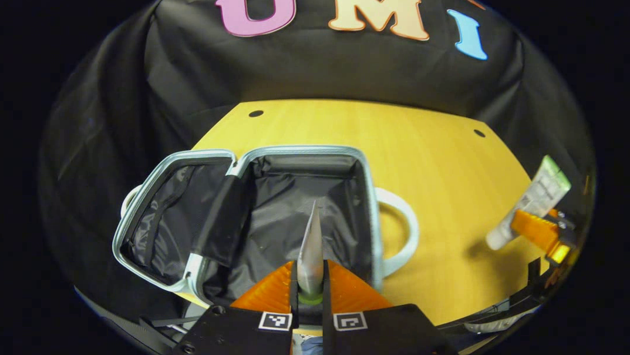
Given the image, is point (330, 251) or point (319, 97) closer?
point (330, 251)

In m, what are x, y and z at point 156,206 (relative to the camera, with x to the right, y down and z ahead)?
(-0.328, 0.063, 0.282)

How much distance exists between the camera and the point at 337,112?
23.27 inches

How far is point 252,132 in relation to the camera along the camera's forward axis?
0.528 metres

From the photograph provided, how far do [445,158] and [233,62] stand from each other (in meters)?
0.797

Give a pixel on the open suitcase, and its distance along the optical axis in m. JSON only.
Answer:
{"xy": [369, 204], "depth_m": 0.248}

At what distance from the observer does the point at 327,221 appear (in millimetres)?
295

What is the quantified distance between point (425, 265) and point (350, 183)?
0.217 m

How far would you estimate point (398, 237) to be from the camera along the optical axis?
27.8 centimetres

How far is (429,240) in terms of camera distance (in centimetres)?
26.6

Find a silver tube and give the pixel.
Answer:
[310, 252]

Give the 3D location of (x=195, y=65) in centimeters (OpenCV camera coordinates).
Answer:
(-48.1, -52.5, 51.6)

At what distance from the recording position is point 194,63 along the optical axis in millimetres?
507

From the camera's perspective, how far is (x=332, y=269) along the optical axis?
0.390 feet

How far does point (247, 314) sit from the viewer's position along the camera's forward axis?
0.192ft

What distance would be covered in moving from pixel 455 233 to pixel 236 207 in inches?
15.61

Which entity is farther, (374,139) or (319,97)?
(319,97)

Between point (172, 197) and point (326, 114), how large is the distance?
0.515 meters

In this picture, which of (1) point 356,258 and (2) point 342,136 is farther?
(2) point 342,136
